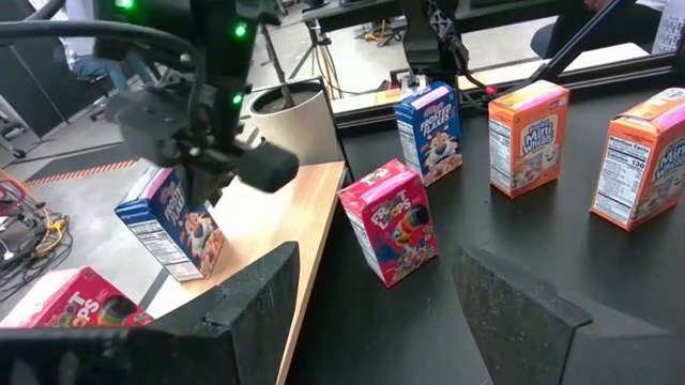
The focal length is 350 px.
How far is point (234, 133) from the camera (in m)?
0.331
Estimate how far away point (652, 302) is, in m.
0.300
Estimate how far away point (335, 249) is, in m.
0.454
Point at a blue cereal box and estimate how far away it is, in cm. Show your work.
Pixel: (426, 110)
Edges: (400, 139), (459, 129)
Apparent span = √((459 - 400)² + (139 - 129)²) = 60 px
Real span ≈ 8.2 cm
Distance = focal length × real span / apparent span = 350 × 8.2 / 60 = 47.8 cm
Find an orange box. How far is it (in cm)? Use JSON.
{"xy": [529, 111], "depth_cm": 36.7}
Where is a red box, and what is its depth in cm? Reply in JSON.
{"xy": [383, 199], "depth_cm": 32.5}
